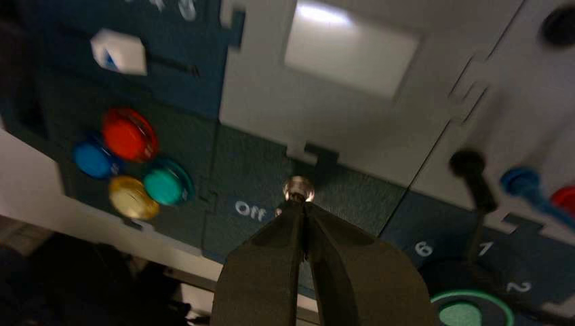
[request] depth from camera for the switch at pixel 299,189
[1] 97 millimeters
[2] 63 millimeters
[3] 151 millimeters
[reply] 3
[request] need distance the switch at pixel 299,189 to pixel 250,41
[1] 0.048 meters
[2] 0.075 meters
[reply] 2
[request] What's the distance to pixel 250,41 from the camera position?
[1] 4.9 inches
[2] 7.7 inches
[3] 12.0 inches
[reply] 1
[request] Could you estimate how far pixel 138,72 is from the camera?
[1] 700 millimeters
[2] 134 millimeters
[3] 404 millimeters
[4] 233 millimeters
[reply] 2
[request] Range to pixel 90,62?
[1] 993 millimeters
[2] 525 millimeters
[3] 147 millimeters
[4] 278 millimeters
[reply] 3
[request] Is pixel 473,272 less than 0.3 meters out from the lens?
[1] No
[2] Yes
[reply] 2
